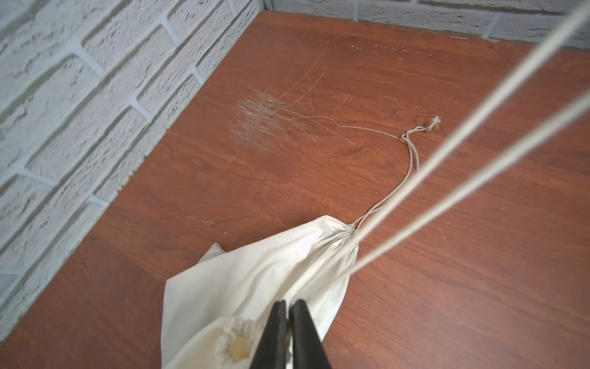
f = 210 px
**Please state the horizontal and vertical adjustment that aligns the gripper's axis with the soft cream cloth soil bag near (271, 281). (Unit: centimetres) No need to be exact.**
2 centimetres left, then 11 centimetres down

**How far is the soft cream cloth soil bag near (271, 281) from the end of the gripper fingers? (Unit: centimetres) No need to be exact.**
About 15 centimetres

